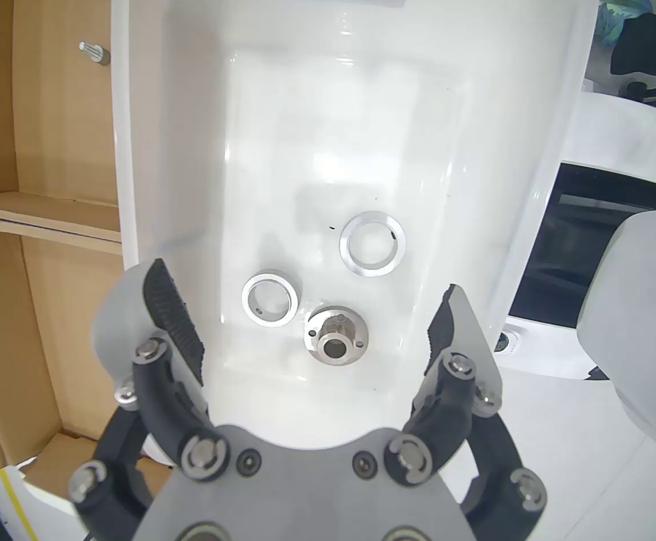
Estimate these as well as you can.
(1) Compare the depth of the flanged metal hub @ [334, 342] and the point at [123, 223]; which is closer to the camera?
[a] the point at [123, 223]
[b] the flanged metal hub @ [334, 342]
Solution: a
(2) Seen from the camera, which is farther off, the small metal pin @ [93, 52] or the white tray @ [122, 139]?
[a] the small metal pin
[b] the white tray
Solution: a
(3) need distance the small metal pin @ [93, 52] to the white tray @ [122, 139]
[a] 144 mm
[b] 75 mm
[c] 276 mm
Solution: a
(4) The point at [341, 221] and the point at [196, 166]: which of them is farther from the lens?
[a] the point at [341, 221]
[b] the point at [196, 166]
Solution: a
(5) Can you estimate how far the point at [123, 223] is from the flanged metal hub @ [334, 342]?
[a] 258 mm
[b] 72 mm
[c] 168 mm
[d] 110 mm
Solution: c
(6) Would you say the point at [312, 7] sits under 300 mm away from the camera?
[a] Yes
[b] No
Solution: a
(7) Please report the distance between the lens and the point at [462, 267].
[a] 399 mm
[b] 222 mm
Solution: b
